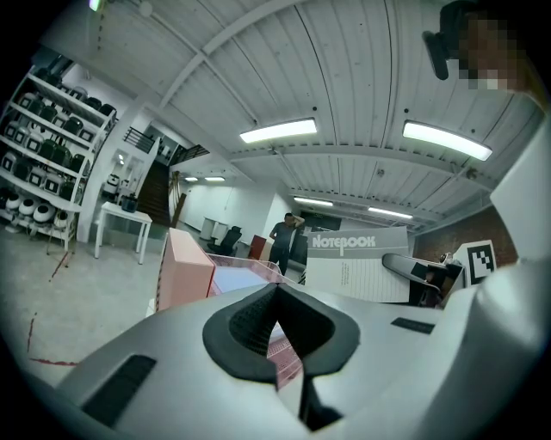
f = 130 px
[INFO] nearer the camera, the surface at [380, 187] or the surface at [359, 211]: the surface at [380, 187]
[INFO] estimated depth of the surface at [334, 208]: 4.38m
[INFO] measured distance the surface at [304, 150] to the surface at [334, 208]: 2.83m
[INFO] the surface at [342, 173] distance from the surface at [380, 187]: 1.04m
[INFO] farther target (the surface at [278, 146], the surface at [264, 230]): the surface at [264, 230]
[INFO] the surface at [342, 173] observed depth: 2.63m
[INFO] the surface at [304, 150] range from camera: 2.18m
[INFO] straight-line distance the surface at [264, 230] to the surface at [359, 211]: 3.22m
